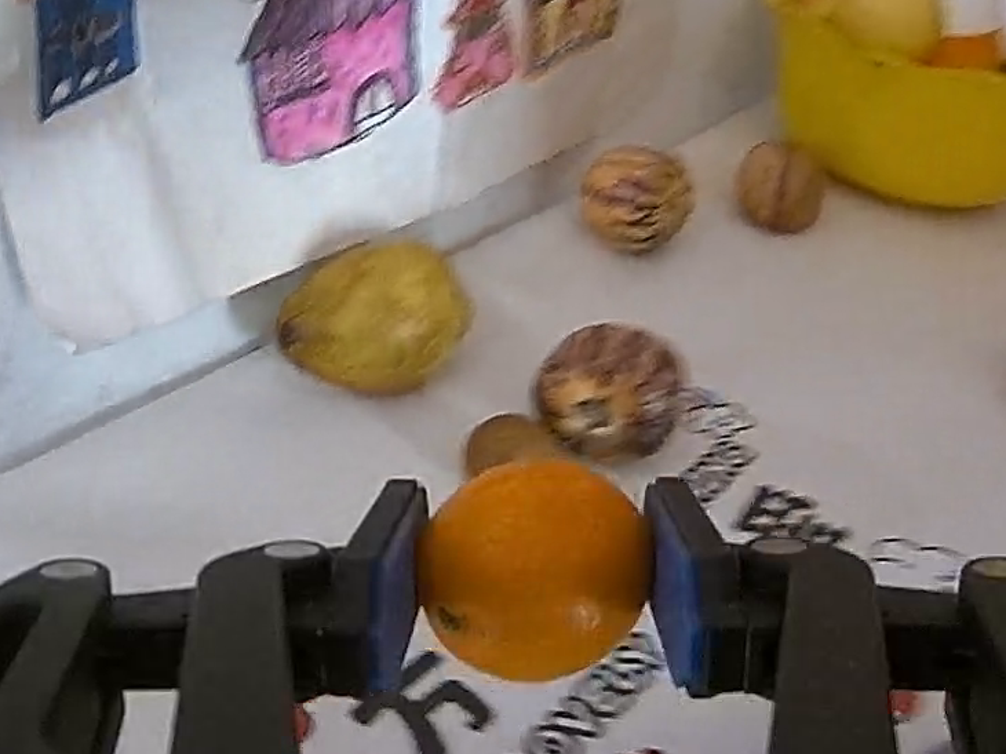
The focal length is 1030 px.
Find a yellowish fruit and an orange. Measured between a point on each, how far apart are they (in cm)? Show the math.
Yellowish fruit: pixel (382, 313), depth ≈ 35.3 cm
Orange: pixel (535, 568), depth ≈ 12.9 cm
Gap in the image plane ≈ 5.7 cm
Depth gap = 35.3 - 12.9 = 22.4 cm
Straight-line distance = sqrt(gap in the image plane^2 + depth gap^2) = sqrt(5.7^2 + 22.4^2) = 23.1 cm
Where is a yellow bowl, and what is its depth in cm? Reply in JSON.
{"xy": [955, 139], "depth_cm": 50.7}
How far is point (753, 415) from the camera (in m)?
0.391
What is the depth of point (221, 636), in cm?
8.3
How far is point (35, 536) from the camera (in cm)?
29.2
